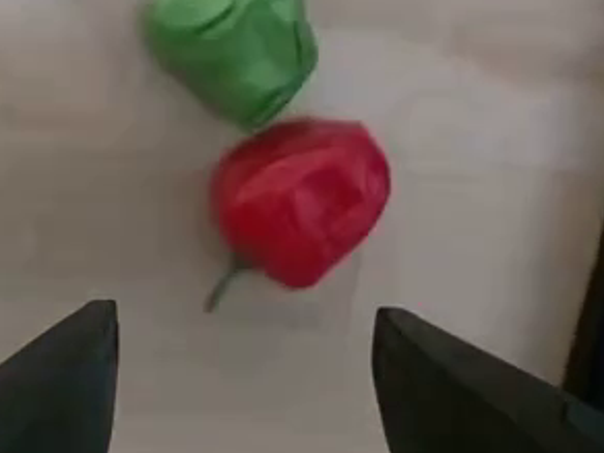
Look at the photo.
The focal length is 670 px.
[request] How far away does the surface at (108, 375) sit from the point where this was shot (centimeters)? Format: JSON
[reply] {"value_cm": 9.1}
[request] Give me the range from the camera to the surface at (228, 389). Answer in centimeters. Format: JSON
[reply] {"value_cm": 15.3}
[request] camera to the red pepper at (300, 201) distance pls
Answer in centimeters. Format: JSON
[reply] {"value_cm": 12.6}
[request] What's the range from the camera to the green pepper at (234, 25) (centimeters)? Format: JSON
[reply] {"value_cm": 11.5}
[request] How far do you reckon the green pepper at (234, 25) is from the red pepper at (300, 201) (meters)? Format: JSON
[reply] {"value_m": 0.034}
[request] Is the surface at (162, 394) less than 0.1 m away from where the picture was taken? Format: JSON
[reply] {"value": false}
